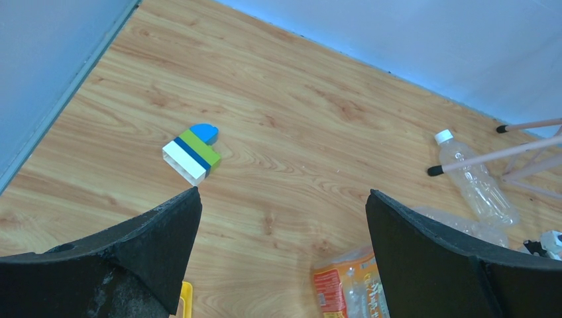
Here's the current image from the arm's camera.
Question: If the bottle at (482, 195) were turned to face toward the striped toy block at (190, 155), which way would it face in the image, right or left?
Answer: left

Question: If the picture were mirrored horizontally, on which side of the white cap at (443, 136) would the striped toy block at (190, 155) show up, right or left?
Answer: right

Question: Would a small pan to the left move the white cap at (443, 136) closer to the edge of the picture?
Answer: yes

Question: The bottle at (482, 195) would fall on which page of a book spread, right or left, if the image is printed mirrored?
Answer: left

